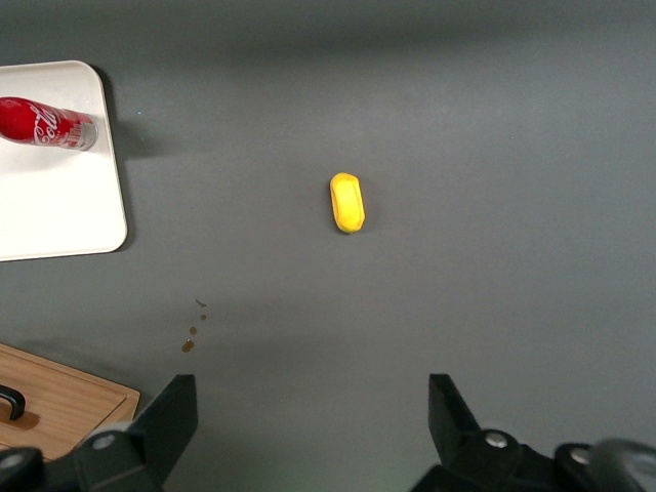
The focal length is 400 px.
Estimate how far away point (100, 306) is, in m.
0.604
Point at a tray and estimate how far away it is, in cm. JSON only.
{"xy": [59, 194], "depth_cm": 57.2}
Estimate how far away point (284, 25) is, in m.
0.537
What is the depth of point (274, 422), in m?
0.638
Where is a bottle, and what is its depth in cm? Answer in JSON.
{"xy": [28, 122], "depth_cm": 44.2}
